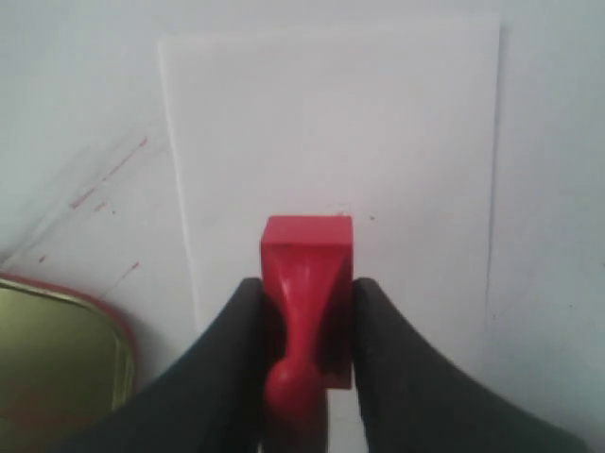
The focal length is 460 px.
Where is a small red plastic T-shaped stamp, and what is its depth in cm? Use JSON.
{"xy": [305, 249], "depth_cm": 10.0}
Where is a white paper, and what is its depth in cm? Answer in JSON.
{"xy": [360, 122], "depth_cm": 15.3}
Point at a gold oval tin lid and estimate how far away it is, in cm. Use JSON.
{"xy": [66, 348], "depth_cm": 18.4}
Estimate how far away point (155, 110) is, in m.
0.159
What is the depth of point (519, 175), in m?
0.151
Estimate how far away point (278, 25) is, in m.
0.148
